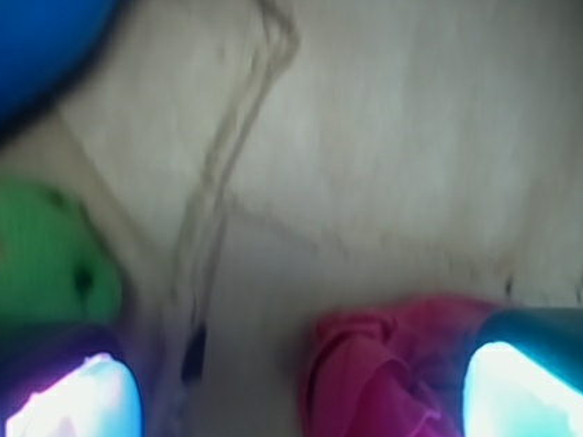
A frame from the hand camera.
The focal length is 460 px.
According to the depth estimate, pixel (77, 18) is 3.3 inches from the camera.
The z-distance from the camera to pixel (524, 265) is 4.6 inches.
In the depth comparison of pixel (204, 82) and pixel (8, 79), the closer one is pixel (8, 79).
